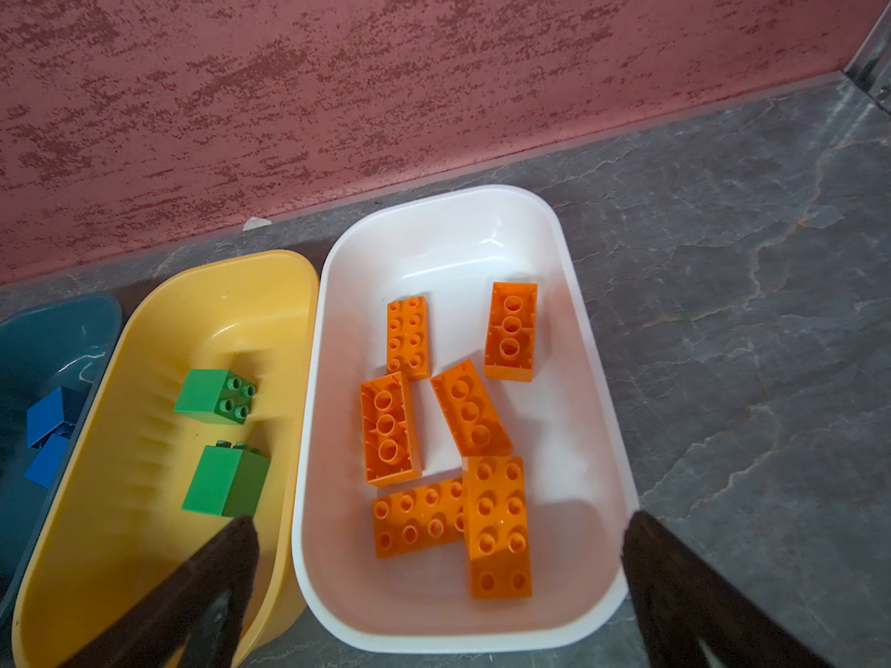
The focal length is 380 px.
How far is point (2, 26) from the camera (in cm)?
28.0
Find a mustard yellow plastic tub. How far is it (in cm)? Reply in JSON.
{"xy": [231, 316], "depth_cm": 33.6}
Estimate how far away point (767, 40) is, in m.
0.326
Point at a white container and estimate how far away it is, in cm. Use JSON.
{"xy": [436, 246], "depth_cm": 30.2}
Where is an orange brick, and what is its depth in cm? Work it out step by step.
Position in the image: (480, 437)
Opposite edges: (448, 425), (492, 404)
Span in the image = √((492 − 448)² + (425 − 404)²) = 49 px
Real span ≈ 3.2 cm
Depth = focal length × real span / span in the image = 380 × 3.2 / 49 = 24.8 cm
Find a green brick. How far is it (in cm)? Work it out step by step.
Position in the image: (216, 395)
Opposite edges: (183, 384), (250, 409)
Span in the image = √((250 − 183)² + (409 − 384)²) = 72 px
Real span ≈ 5.2 cm
Depth = focal length × real span / span in the image = 380 × 5.2 / 72 = 27.4 cm
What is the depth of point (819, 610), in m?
0.178
